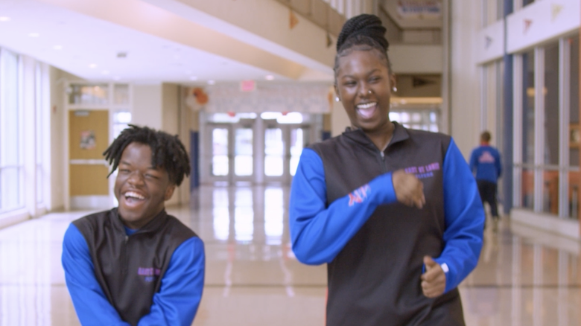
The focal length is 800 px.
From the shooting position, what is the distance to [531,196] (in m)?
15.7

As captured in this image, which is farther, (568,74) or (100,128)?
(100,128)

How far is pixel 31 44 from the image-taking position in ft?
40.9

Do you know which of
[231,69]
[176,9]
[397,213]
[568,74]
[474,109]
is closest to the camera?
[397,213]

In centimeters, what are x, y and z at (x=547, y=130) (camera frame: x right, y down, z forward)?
(463, -58, 1479)

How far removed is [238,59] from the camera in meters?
14.6

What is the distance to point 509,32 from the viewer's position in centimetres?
1642

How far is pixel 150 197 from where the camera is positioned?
2.33 meters

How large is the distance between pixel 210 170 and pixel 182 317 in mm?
29137

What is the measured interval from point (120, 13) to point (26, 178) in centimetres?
723

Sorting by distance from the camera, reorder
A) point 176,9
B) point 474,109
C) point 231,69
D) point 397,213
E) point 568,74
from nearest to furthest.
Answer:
point 397,213 → point 176,9 → point 568,74 → point 231,69 → point 474,109

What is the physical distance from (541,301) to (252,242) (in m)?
5.23

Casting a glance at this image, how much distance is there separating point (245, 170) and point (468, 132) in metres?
12.8

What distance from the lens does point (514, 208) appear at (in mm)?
16429

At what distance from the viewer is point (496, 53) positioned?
17.4 m

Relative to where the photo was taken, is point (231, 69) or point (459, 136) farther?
point (459, 136)

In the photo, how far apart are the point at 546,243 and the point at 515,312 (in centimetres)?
550

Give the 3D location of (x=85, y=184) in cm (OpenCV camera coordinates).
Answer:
(-482, 51, 1849)

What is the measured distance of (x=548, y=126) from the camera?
580 inches

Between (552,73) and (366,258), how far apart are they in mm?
13223

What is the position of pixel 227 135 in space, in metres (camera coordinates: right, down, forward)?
(-2.44, -1.05, 30.85)

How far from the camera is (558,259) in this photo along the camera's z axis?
10.1 m

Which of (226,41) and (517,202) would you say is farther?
(517,202)
